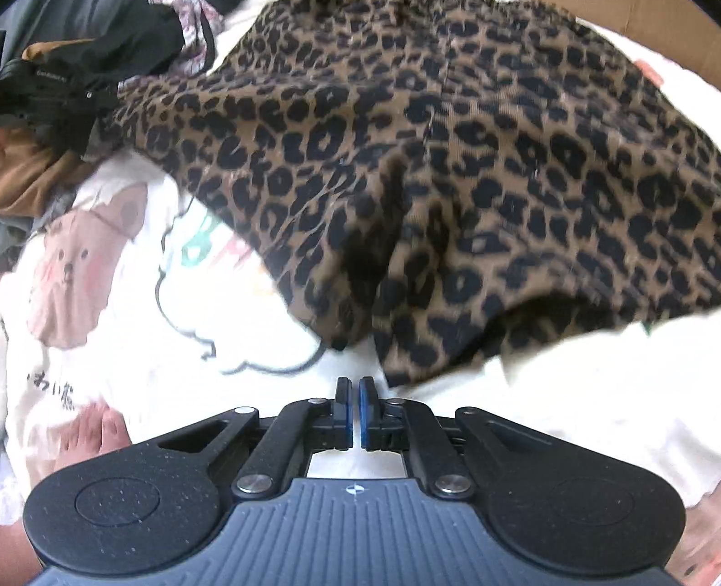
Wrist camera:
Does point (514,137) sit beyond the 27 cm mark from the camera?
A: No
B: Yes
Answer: A
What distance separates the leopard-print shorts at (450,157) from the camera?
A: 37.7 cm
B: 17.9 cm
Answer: B
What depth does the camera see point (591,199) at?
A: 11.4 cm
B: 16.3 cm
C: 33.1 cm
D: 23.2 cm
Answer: B
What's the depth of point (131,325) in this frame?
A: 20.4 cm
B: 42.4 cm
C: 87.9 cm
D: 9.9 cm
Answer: A
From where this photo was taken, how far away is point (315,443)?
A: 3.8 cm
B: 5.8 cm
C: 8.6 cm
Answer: C
